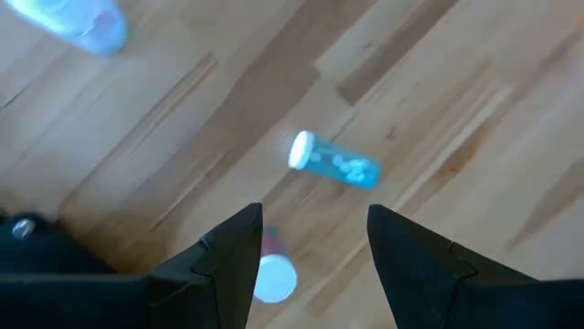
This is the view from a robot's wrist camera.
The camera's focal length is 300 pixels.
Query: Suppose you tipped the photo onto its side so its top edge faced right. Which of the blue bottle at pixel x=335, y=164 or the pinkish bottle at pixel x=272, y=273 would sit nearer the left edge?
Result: The pinkish bottle
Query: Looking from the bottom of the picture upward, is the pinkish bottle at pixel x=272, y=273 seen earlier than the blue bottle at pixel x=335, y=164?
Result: Yes
